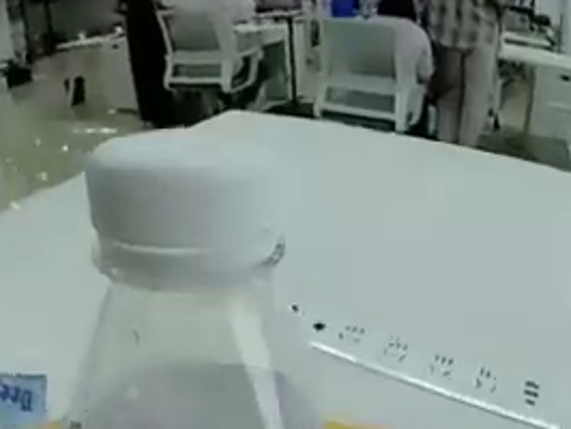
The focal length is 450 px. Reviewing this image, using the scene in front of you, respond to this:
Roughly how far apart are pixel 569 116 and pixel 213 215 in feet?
8.909

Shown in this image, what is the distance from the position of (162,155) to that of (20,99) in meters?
5.606

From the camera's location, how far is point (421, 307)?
410 mm

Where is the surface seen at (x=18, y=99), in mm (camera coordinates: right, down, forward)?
(-3063, -1403, 4557)

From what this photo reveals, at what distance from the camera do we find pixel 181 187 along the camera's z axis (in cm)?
6.7

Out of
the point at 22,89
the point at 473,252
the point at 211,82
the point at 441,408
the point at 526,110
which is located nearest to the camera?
the point at 441,408

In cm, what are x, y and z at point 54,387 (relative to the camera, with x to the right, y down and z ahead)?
(-17.7, 13.8, 30.7)

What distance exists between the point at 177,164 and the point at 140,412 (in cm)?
4.4

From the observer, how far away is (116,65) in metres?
4.013

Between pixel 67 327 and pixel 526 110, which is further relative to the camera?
pixel 526 110

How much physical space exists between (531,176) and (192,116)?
2.926m

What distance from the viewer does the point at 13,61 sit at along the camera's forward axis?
4.868 m

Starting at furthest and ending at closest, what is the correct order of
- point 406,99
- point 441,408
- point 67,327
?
point 406,99
point 67,327
point 441,408

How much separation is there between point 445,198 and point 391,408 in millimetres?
385

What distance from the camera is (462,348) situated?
0.360m

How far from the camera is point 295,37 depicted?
3.460m

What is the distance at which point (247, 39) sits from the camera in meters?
2.916

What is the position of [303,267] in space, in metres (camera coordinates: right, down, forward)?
(0.019, 0.054, 0.471)

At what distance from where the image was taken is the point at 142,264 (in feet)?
0.229

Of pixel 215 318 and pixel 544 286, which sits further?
pixel 544 286

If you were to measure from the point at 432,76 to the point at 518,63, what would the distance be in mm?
613

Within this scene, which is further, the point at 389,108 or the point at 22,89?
the point at 22,89

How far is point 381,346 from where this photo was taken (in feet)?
1.197
